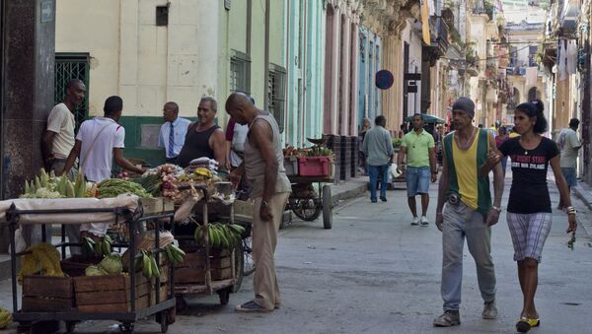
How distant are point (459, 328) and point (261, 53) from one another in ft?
45.8

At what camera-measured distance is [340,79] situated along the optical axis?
33.4 meters

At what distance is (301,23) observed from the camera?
2700 centimetres

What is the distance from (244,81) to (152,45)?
2977 mm

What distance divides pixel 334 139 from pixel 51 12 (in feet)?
63.6

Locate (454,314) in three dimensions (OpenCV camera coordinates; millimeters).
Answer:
(1209, 1130, 9578)

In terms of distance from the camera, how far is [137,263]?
8602 mm

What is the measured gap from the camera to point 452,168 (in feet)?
32.1

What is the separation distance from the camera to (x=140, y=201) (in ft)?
28.1

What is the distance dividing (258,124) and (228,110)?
1.03 feet

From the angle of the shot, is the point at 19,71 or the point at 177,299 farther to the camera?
the point at 19,71

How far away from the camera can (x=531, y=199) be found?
9.51 meters

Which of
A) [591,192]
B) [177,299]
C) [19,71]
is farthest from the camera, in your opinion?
[591,192]

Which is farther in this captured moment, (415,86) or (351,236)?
(415,86)

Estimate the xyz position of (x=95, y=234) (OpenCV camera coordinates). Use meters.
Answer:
(-1.46, 0.50, 9.16)

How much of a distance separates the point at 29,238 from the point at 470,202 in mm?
3322

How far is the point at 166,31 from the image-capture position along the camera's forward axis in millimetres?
18375

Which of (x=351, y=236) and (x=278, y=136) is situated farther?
(x=351, y=236)

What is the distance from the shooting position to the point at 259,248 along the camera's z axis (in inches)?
398

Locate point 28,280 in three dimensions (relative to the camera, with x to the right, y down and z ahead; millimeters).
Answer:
(-1804, 764, 8453)

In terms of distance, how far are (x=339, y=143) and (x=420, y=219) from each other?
12.8 meters

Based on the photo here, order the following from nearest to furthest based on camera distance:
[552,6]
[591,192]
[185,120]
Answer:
1. [185,120]
2. [591,192]
3. [552,6]

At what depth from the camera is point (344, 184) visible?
30.2m
